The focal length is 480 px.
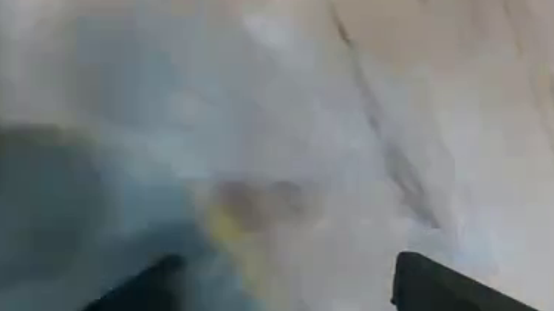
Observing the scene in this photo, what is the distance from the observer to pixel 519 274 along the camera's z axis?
175mm

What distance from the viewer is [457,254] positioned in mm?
175

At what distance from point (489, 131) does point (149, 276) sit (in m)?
0.14

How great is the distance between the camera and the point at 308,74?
18.1 cm

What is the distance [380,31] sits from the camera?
18.4cm

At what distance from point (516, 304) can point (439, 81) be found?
0.393ft

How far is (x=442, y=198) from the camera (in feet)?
0.58

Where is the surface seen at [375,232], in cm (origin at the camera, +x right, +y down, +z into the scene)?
(3.5, 2.8, 17.4)

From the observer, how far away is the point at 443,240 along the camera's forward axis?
6.93 inches

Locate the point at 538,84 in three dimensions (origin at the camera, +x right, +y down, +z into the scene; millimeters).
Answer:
(96, -26, 184)

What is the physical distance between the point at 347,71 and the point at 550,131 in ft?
0.25

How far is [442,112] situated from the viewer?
183mm

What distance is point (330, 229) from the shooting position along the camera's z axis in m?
0.17

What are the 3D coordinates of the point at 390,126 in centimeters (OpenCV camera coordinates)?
(4.1, -1.0, 18.0)

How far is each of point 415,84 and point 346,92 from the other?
0.03 m

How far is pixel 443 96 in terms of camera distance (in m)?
0.18

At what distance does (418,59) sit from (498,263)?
0.08 metres

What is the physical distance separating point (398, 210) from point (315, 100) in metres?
0.05
